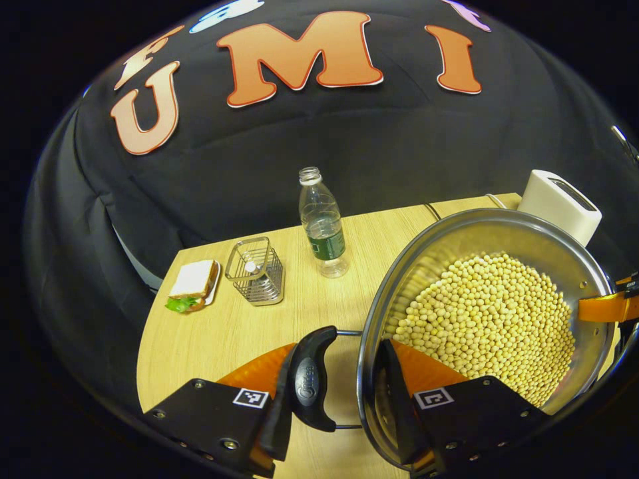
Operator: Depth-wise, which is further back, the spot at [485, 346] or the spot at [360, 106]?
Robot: the spot at [360, 106]
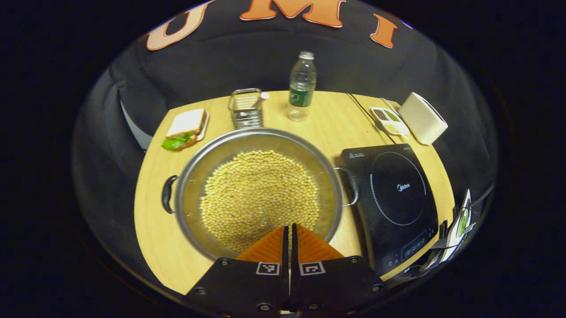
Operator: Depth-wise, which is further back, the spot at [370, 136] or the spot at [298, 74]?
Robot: the spot at [370, 136]
